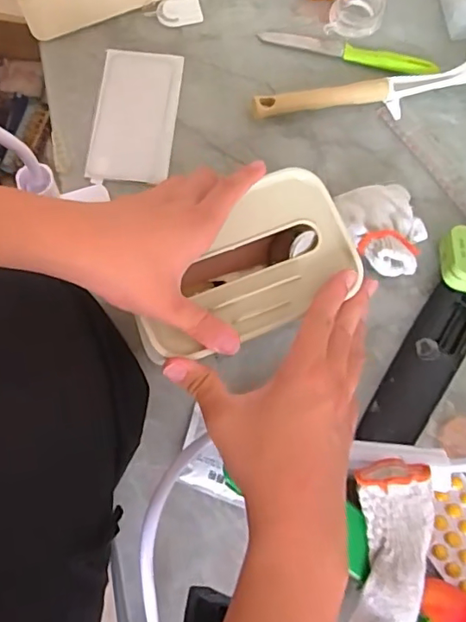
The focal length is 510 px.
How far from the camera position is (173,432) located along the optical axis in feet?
1.514

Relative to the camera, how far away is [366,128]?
0.539 meters

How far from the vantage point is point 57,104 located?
0.505 metres

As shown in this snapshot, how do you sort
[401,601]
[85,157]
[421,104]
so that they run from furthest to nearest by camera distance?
[421,104], [85,157], [401,601]

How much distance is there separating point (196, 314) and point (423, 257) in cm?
25.9

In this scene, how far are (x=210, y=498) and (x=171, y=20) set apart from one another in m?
0.479

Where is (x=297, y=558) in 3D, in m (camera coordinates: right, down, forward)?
(0.029, 0.125, 0.290)

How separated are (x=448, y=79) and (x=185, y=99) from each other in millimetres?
259

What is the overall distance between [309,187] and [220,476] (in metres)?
0.250

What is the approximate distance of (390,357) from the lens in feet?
1.643

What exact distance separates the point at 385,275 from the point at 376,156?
0.127 meters

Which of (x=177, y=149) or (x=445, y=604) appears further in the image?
(x=177, y=149)

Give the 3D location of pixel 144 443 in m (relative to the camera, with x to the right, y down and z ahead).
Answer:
(-0.082, 0.113, 0.458)

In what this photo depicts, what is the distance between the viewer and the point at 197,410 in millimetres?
462

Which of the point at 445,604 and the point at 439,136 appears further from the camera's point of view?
the point at 439,136

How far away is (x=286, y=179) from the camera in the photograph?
0.408m

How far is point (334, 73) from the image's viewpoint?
0.543 meters

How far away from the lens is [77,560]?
0.328 meters

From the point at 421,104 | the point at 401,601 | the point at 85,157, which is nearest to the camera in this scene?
the point at 401,601

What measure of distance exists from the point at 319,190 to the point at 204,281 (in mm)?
114

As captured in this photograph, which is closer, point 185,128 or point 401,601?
point 401,601

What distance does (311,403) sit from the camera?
336mm

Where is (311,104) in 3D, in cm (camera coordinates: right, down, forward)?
(7.5, -21.0, 52.1)
